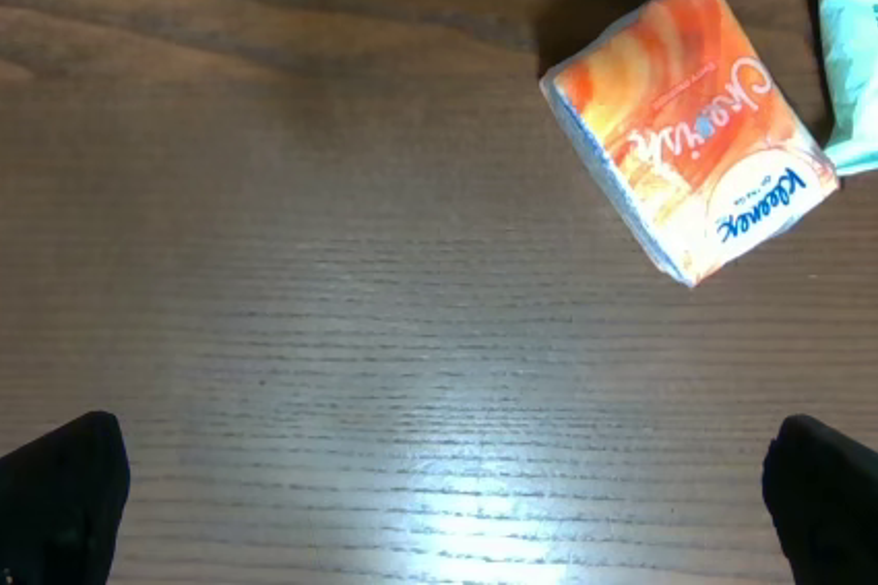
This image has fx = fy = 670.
How far to the side of the end effector does the orange Kleenex pack at x=709, y=164 lie, in cm? Answer in JSON. Positive means right. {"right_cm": 7.2}
What's the camera's distance to the orange Kleenex pack at x=709, y=164, in cm? Answer in JSON. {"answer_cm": 18.1}
In the wrist-mounted camera's picture, how far above or below the tool's aim does the orange Kleenex pack at x=709, y=164 appear, in cm? Answer in JSON. Positive means up. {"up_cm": 0.5}
